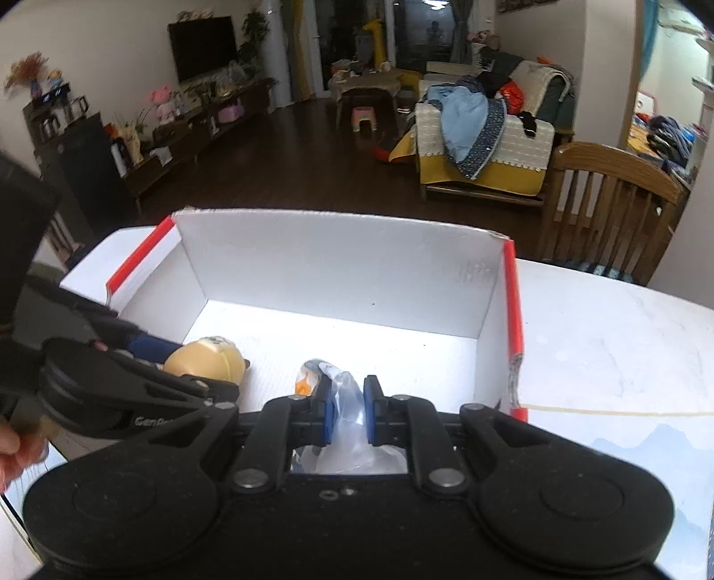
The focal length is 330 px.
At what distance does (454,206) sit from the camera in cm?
176.0

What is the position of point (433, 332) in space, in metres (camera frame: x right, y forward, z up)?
(0.073, 0.290, -0.025)

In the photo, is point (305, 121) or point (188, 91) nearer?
point (188, 91)

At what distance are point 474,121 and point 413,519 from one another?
1.59 m

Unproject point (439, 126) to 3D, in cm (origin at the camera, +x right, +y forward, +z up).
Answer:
(42.5, 139.3, 85.7)

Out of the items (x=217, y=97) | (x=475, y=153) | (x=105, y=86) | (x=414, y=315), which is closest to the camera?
(x=414, y=315)

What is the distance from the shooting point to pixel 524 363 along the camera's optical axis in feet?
0.85

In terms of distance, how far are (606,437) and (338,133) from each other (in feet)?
10.29

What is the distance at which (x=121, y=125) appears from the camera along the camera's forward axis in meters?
1.93

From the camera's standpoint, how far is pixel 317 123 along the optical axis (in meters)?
3.11

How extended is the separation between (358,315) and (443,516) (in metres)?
0.26

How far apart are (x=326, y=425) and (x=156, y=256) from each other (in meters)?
0.23

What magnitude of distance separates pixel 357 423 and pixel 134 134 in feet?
9.06

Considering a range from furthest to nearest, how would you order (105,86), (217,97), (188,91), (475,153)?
1. (217,97)
2. (188,91)
3. (105,86)
4. (475,153)

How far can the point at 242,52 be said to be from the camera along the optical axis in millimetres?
2982

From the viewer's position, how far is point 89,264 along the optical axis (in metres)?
0.42

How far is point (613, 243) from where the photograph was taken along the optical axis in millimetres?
764

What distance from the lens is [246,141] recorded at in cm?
293.3

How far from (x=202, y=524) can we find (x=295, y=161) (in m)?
2.66

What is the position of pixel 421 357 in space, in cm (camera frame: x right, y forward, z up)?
(5.9, 27.2, -4.4)

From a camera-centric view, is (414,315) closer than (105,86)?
Yes

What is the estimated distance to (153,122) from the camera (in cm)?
226.1

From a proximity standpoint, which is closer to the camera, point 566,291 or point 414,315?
point 414,315
